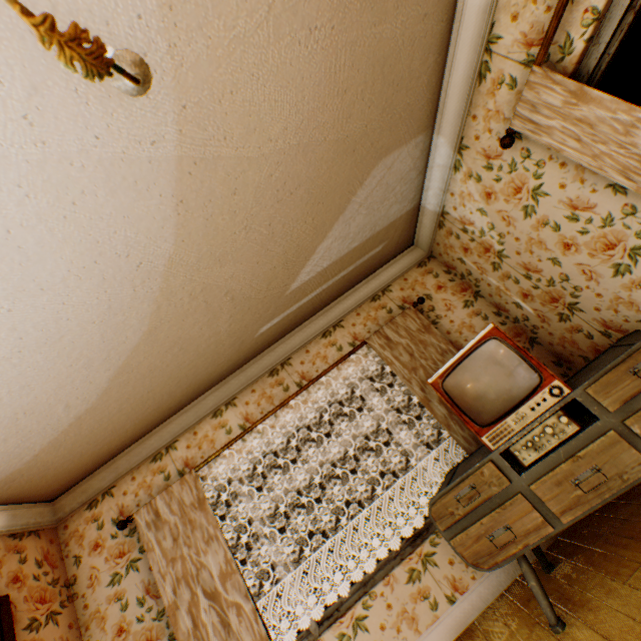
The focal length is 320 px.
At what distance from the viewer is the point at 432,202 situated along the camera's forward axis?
3.62m

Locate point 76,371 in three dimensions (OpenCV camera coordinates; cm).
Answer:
(-186, 39, 245)

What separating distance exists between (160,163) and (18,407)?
2.10m

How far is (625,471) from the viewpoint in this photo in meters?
1.91

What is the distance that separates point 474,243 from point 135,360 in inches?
141

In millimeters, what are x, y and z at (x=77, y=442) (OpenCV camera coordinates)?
(-2327, 1166, 3070)

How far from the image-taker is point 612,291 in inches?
101

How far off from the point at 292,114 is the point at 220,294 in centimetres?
150

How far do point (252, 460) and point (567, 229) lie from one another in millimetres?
3735

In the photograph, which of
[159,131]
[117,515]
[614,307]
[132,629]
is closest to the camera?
[159,131]

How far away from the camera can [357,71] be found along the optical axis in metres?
2.08

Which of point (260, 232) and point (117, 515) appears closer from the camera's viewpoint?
point (260, 232)

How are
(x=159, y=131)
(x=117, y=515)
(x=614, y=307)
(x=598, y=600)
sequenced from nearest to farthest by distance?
(x=159, y=131)
(x=598, y=600)
(x=614, y=307)
(x=117, y=515)

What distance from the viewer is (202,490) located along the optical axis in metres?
3.37

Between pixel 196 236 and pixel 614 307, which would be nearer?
pixel 196 236

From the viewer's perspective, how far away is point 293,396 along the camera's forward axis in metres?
3.67

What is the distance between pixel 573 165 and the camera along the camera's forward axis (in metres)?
2.26

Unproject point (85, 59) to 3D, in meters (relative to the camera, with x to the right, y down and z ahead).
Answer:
(-0.35, -0.39, 0.47)

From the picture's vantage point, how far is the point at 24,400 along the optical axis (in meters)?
2.35

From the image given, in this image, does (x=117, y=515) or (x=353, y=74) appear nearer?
(x=353, y=74)

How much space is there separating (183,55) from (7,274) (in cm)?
145

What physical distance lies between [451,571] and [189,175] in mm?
3810

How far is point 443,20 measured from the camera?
2189 millimetres
